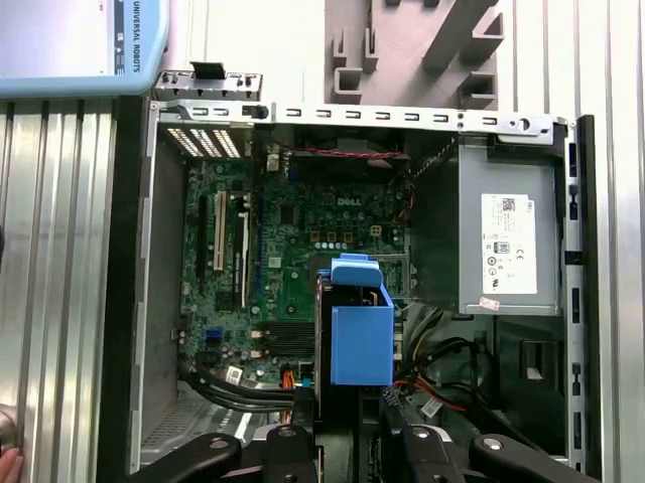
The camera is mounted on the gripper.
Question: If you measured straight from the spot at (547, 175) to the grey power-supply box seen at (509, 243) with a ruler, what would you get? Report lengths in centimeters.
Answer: 6.3 cm

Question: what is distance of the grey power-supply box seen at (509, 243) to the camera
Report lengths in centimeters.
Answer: 30.8 cm

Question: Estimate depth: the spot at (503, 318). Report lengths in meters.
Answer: 0.433 m

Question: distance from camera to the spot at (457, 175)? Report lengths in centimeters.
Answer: 31.6 cm

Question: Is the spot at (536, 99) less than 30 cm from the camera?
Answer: no

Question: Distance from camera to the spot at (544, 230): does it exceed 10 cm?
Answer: yes

